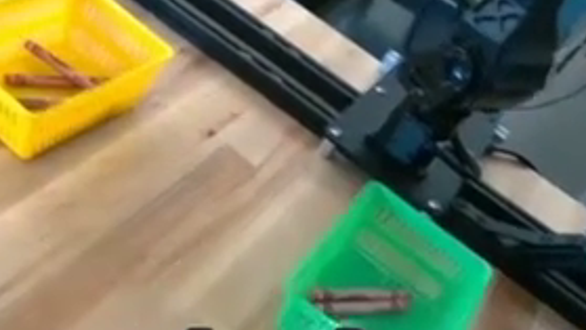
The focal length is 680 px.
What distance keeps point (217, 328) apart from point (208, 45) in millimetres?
314

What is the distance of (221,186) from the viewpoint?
0.547 metres

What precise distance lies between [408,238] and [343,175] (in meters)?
0.106

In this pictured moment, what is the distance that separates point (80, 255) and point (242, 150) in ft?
0.624

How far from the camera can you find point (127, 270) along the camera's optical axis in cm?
44.9

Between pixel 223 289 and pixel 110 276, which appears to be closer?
pixel 110 276

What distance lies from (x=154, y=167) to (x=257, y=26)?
0.765 feet

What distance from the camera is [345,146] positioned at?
616mm

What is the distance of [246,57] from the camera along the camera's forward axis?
0.661 metres

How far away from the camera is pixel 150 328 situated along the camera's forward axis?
0.423 meters

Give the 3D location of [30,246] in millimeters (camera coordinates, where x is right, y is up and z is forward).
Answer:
(-172, -53, 429)

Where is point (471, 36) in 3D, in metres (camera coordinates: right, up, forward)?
(0.137, 0.098, 0.563)

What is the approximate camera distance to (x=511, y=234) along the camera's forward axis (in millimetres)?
609

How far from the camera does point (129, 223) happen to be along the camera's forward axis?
0.477m

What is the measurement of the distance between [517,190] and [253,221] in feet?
1.050

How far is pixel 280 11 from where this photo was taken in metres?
0.781

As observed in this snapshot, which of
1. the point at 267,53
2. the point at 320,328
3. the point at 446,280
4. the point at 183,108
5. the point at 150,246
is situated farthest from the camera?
the point at 267,53

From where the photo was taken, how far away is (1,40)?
1.702 ft

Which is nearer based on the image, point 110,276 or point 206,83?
point 110,276

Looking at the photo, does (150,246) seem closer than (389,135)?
Yes

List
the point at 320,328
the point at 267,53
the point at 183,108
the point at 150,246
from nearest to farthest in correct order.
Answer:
the point at 320,328, the point at 150,246, the point at 183,108, the point at 267,53

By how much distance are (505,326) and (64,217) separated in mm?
366

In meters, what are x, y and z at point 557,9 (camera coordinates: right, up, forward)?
(0.196, 0.114, 0.549)
